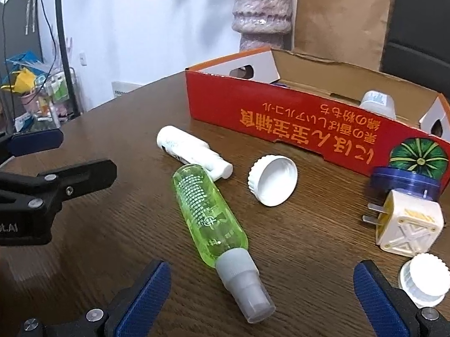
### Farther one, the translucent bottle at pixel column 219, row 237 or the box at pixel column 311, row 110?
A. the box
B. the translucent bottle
A

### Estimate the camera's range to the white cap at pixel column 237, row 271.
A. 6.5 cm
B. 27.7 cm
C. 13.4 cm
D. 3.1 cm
C

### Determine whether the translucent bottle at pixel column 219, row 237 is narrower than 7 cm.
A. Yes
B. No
A

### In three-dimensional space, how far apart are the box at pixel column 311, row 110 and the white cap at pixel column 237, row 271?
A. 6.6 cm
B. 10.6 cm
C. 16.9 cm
C

